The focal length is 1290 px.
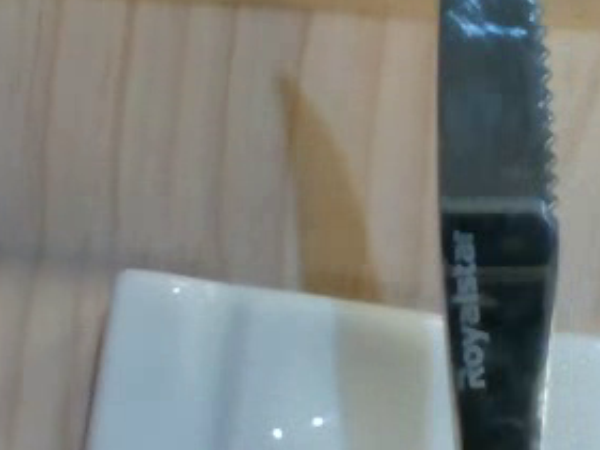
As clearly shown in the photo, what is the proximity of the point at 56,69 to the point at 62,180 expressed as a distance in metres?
0.027

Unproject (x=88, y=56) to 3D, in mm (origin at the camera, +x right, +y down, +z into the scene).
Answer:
(-49, -39, 300)

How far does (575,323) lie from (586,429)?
0.095 ft

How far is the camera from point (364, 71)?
0.297m

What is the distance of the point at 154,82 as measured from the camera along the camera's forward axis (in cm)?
29.7

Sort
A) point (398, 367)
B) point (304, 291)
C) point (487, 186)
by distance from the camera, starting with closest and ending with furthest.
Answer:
point (487, 186)
point (398, 367)
point (304, 291)

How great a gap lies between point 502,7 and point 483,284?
0.034m

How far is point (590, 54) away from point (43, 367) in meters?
0.140

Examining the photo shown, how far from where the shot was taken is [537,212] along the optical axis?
0.526 feet

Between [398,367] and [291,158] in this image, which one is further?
[291,158]

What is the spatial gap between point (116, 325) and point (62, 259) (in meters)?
0.029

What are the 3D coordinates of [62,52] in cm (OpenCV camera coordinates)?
(-5.5, -4.0, 30.0)

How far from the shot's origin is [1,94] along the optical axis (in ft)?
0.975

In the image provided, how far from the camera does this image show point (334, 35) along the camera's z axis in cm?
30.0

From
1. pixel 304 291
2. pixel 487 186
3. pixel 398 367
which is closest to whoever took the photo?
pixel 487 186

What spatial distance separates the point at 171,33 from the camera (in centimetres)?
30.1

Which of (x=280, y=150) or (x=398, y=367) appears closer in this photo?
(x=398, y=367)

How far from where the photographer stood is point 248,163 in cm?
29.0

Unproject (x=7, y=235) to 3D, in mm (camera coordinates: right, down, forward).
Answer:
(-65, 2, 286)

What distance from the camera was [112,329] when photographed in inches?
10.31

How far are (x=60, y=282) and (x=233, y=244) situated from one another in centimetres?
3.9

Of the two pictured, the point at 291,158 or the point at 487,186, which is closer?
the point at 487,186

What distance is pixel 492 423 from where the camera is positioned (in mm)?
167
